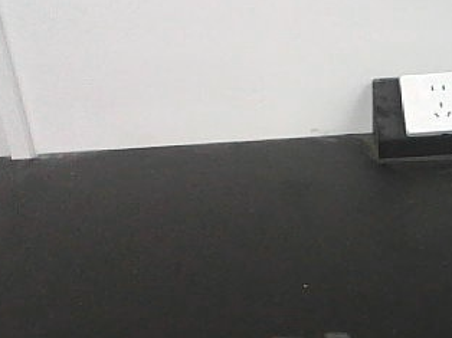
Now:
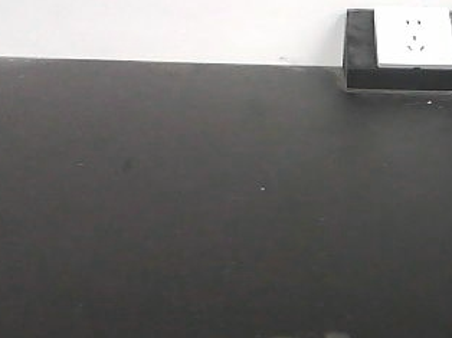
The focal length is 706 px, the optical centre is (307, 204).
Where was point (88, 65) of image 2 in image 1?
[132, 155]
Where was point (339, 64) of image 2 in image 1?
[369, 131]
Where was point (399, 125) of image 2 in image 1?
[432, 198]
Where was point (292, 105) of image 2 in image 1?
[327, 183]
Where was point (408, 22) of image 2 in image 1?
[432, 88]
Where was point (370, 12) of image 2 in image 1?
[395, 81]
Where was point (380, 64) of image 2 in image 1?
[409, 133]
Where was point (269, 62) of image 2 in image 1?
[302, 134]
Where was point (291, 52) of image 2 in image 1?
[322, 123]
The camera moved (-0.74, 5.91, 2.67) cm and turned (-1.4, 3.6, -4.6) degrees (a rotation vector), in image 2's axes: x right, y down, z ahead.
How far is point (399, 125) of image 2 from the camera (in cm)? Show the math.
Match in image 1: (432, 198)
Lens distortion: small
With the camera's turn undone = (432, 198) rotated by (1.4, -3.6, 4.6) degrees = (388, 189)
Disparity in y = 189 - 125 = 64 px
Pixels from centre = 189 - 204 = -15 px
Depth = (focal length * move down - pixels from centre * move ahead) / disparity = (706 * 5.91 - (-15) * 2.67) / 64 = (4172.46 - (-40.05)) / 64 = 4212.51 / 64 = 65.8 cm
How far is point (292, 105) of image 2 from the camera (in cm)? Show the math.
Match in image 1: (327, 183)
Lens distortion: small
With the camera's turn undone = (327, 183) rotated by (1.4, -3.6, 4.6) degrees = (285, 166)
Disparity in y = 166 - 105 = 61 px
Pixels from centre = 166 - 204 = -38 px
Depth = (focal length * move down - pixels from centre * move ahead) / disparity = (706 * 5.91 - (-38) * 2.67) / 61 = (4172.46 - (-101.46)) / 61 = 4273.92 / 61 = 70.1 cm
